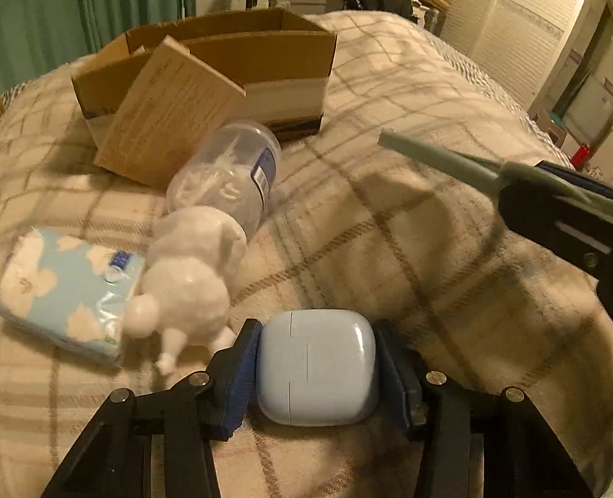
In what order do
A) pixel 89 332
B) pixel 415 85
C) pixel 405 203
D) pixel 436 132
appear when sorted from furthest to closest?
pixel 415 85, pixel 436 132, pixel 405 203, pixel 89 332

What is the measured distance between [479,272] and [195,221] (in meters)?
0.129

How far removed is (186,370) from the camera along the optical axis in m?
0.104

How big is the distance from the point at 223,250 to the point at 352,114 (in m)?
0.185

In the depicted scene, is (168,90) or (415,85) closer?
(168,90)

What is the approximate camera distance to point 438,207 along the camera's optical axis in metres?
0.132

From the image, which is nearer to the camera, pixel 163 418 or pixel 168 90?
pixel 163 418

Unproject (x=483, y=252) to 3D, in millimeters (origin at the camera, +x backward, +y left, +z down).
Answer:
(-111, -83, 1)

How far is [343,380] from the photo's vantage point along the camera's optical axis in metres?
0.091

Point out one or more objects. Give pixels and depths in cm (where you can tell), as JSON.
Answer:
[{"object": "pack", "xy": [64, 294]}, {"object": "jar", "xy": [227, 172], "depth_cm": 16.8}, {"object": "case", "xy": [318, 371], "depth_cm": 9.3}, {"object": "toy", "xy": [190, 272], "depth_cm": 10.5}]

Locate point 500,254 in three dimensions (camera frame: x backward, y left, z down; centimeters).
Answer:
(-10.7, -9.1, 0.2)

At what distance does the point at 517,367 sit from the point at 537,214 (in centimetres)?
5.8

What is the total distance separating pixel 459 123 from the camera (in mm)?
162

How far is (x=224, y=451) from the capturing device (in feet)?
0.278

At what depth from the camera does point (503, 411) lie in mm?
54

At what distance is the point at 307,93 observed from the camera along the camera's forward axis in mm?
222

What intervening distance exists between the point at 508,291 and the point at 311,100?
0.723 ft

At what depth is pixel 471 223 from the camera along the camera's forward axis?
0.121m
